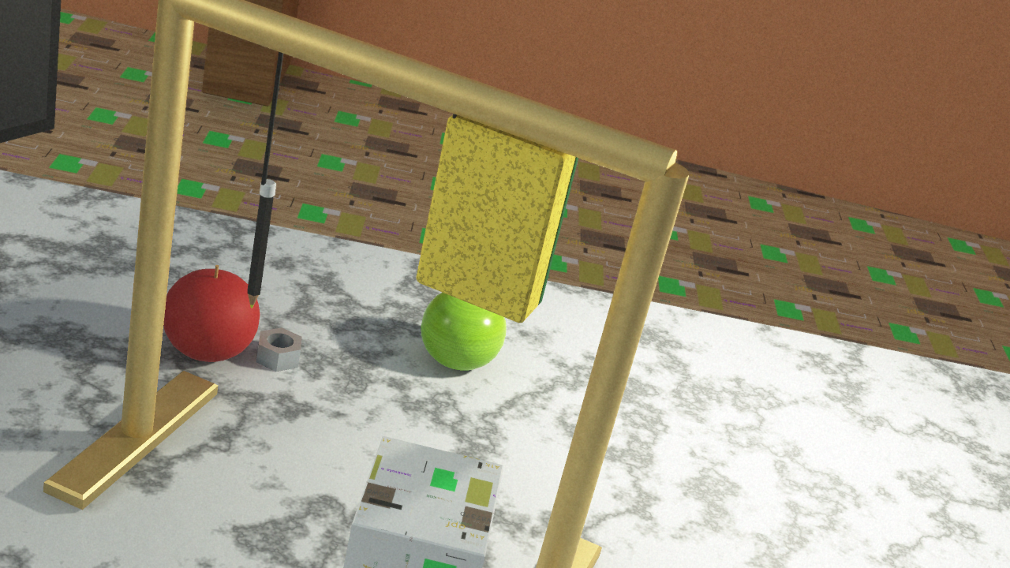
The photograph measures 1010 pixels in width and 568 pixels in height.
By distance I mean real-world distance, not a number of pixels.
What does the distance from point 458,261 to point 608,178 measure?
8.631 feet

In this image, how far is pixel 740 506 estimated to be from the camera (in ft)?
3.447

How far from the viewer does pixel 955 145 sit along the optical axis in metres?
3.494

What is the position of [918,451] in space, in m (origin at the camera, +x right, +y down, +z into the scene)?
(0.342, 0.139, 1.167)

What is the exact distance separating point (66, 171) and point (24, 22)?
1910 mm

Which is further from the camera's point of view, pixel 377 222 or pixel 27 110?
pixel 377 222

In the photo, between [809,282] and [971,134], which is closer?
[809,282]

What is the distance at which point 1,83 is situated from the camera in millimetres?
1068

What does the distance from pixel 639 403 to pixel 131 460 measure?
0.413 m

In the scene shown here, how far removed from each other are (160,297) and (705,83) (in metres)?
2.742

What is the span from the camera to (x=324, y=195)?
119.57 inches

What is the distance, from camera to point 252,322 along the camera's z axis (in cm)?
105.2

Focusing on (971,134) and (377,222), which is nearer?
(377,222)

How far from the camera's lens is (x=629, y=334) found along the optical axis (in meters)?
0.783

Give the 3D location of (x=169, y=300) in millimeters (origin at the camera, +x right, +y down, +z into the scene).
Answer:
(-249, 13, 1043)

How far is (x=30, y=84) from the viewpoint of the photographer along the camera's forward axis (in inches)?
43.00

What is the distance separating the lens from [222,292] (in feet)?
3.408
